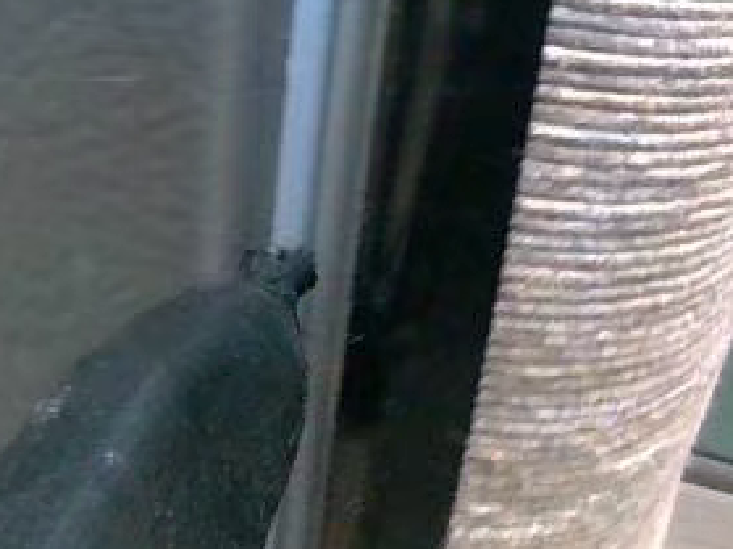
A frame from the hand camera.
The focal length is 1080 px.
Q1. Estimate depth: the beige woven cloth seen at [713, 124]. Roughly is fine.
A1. 0.09 m.

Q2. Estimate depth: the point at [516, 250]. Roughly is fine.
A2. 0.09 m.

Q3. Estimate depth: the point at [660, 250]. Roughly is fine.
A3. 0.10 m.

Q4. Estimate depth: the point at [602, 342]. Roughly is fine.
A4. 0.10 m.

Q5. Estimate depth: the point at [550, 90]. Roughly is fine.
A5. 0.09 m.

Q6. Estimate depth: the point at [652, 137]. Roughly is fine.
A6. 0.09 m.

